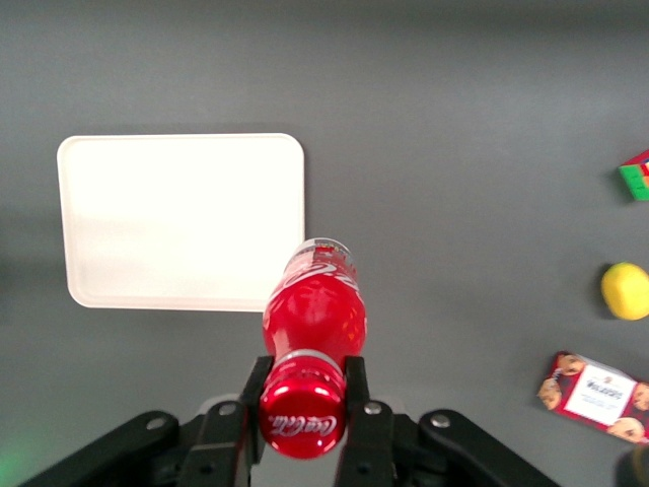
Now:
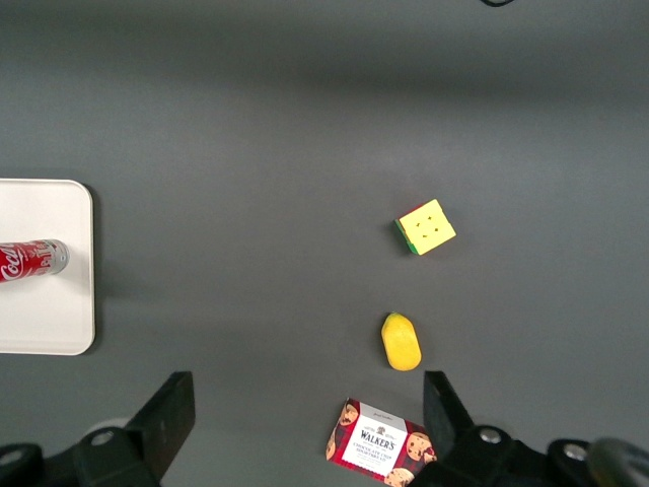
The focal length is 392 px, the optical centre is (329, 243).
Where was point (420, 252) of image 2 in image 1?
out of view
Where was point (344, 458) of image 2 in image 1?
[567, 407]
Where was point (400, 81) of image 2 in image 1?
[634, 15]
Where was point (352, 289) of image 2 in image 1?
[570, 239]
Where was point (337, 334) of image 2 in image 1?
[552, 285]
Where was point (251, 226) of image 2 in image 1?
[468, 177]
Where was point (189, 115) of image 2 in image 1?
[403, 61]
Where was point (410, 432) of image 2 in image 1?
[638, 382]
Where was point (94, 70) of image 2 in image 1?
[303, 17]
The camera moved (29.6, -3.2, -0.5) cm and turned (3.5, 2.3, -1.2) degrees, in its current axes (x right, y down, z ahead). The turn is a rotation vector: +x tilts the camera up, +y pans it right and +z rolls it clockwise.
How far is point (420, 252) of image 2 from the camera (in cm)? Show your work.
In image 1: out of view, so can't triangulate
Estimated depth ≈ 53.4 cm
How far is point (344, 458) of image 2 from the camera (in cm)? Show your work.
In image 1: (567, 407)
Lens distortion: small
Without the rotation = (567, 407) rotated by (-3.5, -2.3, 1.2) degrees = (549, 437)
Parallax in x = 549 - 344 = 205 px
Pixels from centre = 549 - 329 = 220 px
Depth = (focal length · move right - pixels from centre · move ahead) / parallax = (392 · 29.6 - 220 · (-0.5)) / 205 = (11603.2 - (-110)) / 205 = 11713.2 / 205 = 57.1 cm
